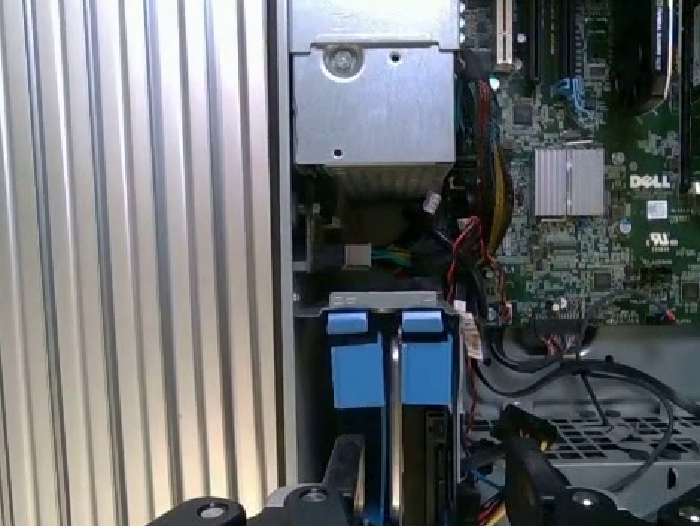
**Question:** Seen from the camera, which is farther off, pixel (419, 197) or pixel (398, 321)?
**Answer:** pixel (419, 197)

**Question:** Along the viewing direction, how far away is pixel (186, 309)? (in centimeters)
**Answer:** approximately 41.6 cm

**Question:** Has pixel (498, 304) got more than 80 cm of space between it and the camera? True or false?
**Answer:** false

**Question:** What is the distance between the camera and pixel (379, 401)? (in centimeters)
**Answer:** approximately 24.3 cm

